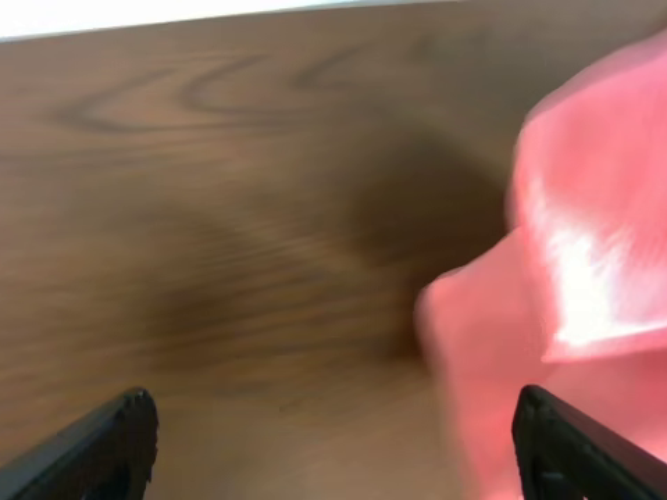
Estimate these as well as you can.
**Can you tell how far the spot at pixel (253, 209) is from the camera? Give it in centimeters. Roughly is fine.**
33 centimeters.

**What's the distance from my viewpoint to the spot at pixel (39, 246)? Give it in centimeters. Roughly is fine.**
29 centimeters.

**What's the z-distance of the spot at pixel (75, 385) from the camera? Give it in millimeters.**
253 millimeters.

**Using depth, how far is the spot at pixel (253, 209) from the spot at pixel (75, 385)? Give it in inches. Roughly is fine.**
6 inches.

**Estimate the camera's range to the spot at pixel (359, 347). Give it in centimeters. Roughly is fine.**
30 centimeters.

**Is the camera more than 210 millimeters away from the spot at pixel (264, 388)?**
Yep.

